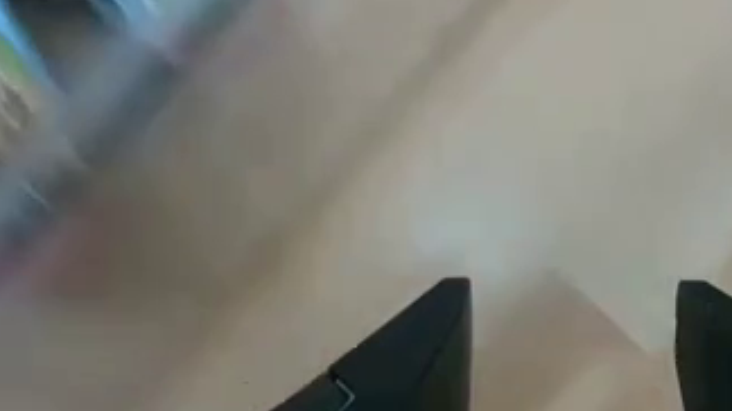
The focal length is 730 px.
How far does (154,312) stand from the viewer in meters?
0.189

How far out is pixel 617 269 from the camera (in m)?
0.197

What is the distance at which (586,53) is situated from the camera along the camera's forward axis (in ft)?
0.655

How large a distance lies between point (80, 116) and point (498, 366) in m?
0.117

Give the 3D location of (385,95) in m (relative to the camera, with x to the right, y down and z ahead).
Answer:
(0.006, -0.029, 0.196)

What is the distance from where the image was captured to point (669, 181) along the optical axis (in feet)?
0.653

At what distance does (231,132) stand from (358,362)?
0.123 metres

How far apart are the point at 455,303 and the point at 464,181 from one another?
0.103 m

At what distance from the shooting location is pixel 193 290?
0.190 meters

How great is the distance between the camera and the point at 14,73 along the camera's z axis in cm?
16.4

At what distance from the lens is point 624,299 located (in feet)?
0.644

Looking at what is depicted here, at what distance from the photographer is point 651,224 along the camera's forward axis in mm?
198

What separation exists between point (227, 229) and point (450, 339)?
4.53 inches

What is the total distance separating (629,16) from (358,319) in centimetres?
11.4

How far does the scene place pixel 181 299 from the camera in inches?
7.48

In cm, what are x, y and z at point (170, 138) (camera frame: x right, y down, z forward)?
(-4.7, -1.7, 19.2)

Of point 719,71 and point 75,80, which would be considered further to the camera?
point 719,71

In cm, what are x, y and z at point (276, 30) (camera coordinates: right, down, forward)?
(-2.2, -4.5, 19.5)

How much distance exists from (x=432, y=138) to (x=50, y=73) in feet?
0.290
